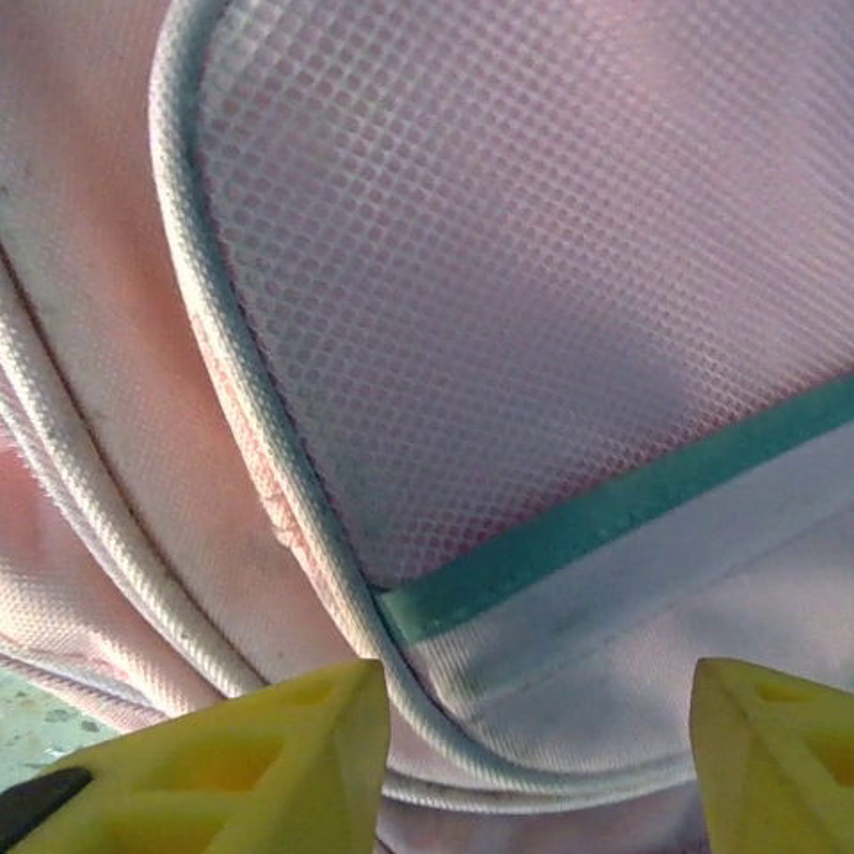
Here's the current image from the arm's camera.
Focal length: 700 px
delta to the backpack at 539,354 (gripper frame):
right: 0 mm, then up: 38 mm, then forward: 26 mm
